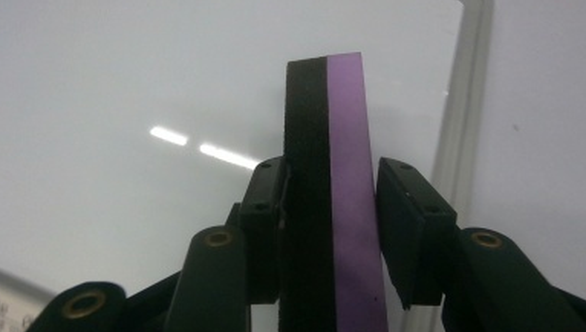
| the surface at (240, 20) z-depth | 20.9 cm |
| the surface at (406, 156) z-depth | 16.3 cm |
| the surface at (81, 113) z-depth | 18.1 cm |
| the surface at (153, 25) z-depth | 21.0 cm |
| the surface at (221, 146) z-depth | 16.9 cm |
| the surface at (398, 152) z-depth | 16.4 cm |
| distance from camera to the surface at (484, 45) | 19.5 cm |
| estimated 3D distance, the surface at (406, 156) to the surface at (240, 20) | 13.2 cm |
